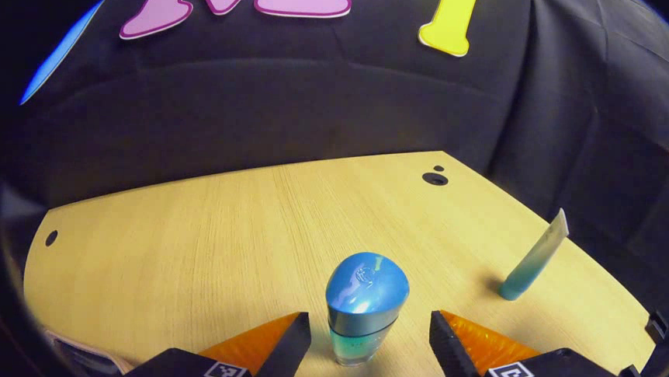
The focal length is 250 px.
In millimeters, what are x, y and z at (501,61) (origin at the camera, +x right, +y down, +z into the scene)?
(421, -403, 467)

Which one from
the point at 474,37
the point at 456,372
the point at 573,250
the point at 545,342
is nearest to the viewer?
the point at 456,372

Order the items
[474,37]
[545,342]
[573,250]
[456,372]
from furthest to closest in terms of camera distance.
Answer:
[474,37] > [573,250] > [545,342] > [456,372]

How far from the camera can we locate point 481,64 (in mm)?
458

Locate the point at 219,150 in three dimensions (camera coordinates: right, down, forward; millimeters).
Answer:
(-207, -78, 405)

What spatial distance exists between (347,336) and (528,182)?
81.6 centimetres

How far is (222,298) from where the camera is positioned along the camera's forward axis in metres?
0.22

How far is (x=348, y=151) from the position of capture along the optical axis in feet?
1.68

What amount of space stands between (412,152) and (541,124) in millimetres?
449

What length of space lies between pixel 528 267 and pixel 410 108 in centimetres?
40.9

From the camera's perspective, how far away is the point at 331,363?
0.553 ft

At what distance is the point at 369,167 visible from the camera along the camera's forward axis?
0.50 metres

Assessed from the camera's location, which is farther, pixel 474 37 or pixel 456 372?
pixel 474 37

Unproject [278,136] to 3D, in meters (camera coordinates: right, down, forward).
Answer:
(-0.103, -0.106, 0.432)

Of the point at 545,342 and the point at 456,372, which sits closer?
the point at 456,372

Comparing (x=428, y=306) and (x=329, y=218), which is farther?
(x=329, y=218)

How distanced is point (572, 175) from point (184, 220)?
96.9 cm

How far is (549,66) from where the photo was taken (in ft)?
1.47

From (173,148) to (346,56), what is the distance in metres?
0.34

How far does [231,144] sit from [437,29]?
46.3cm

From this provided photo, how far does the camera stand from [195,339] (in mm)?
173

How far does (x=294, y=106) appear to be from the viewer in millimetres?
399

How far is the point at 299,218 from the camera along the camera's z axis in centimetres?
35.1
